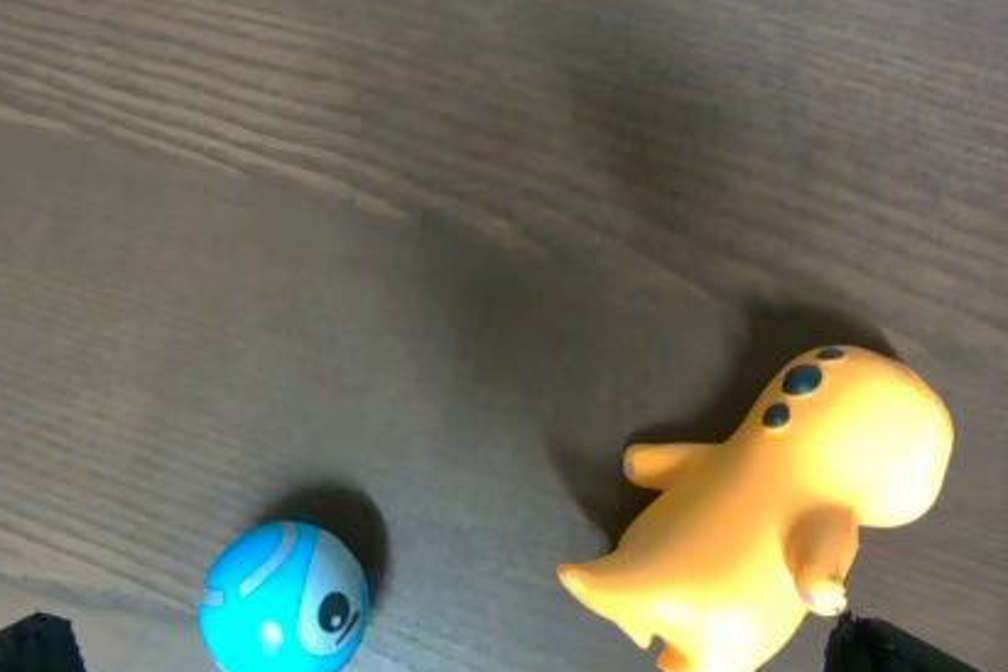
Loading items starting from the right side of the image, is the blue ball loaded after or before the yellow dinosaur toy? After
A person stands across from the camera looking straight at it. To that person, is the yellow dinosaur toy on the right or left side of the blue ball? Left
